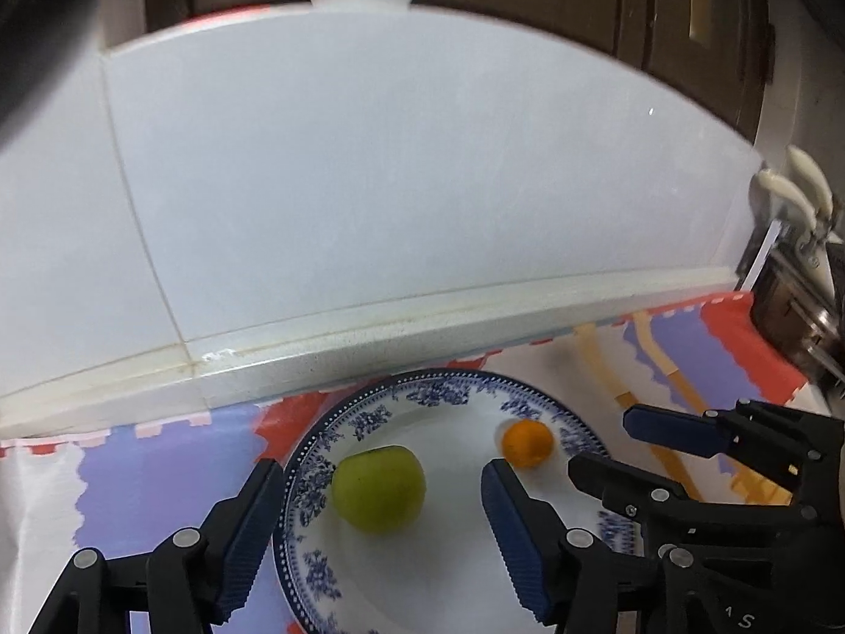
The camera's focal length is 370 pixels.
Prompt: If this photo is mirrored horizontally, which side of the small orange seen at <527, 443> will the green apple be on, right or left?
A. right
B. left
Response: A

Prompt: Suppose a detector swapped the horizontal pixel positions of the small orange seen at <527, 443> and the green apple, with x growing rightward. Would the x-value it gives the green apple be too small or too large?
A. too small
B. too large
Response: B

